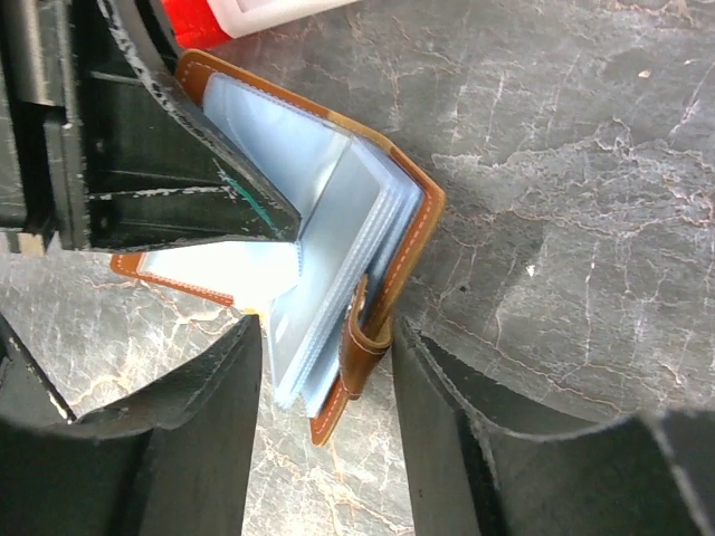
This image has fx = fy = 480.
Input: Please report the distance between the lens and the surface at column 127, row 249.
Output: Its depth is about 17.2 cm.
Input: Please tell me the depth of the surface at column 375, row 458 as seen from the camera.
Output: Around 20.4 cm.
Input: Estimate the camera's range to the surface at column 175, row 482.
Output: The surface at column 175, row 482 sits about 6.6 cm away.
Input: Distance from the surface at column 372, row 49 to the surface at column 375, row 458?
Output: 18.1 cm or so.
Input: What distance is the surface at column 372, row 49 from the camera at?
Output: 22.1 cm.
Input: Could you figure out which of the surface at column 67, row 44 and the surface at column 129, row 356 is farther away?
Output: That's the surface at column 129, row 356.
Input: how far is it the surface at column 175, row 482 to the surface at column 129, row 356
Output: That's roughly 25.3 cm.
